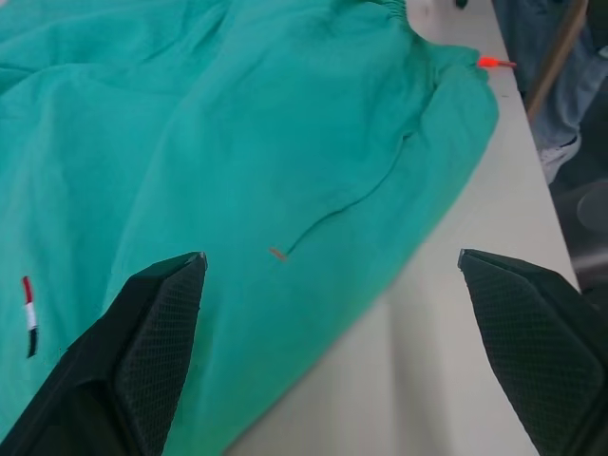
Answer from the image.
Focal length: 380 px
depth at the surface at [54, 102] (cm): 20.7
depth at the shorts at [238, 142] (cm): 18.2
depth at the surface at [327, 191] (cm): 17.9
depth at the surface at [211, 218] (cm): 16.6
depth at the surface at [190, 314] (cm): 9.1
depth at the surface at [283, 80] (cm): 19.6
